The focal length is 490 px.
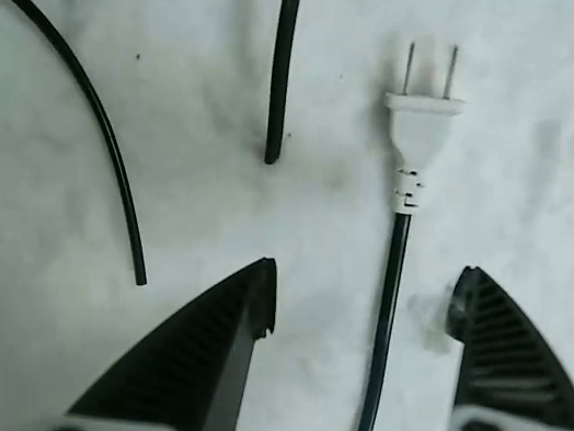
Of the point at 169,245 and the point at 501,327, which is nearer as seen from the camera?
the point at 501,327

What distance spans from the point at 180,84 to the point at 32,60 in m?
0.05

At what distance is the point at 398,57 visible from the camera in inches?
6.22

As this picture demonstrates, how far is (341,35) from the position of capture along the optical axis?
0.520 ft

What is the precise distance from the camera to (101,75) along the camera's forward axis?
0.548 ft

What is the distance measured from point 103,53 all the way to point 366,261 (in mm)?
112

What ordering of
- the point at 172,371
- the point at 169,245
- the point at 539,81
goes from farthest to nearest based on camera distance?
the point at 169,245 → the point at 539,81 → the point at 172,371

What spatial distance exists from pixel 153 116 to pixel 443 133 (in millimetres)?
96

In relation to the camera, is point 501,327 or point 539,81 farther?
point 539,81

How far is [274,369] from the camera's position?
18.0cm

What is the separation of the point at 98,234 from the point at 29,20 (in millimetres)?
73

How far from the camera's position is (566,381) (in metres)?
0.09

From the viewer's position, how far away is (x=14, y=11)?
16.6 cm

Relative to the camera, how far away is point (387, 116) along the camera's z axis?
0.16m

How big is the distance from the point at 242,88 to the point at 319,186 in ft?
0.14

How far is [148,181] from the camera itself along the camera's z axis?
0.17 m

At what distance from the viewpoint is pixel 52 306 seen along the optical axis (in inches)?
7.21

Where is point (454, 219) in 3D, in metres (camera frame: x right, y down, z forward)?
(0.057, 0.001, 0.165)

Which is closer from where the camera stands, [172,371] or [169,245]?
[172,371]

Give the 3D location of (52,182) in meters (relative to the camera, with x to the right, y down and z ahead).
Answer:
(-0.081, -0.011, 0.175)

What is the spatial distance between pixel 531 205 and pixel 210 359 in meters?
0.12

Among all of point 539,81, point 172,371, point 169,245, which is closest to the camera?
point 172,371

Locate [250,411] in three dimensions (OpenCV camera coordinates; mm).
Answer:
(-13, 72, 184)
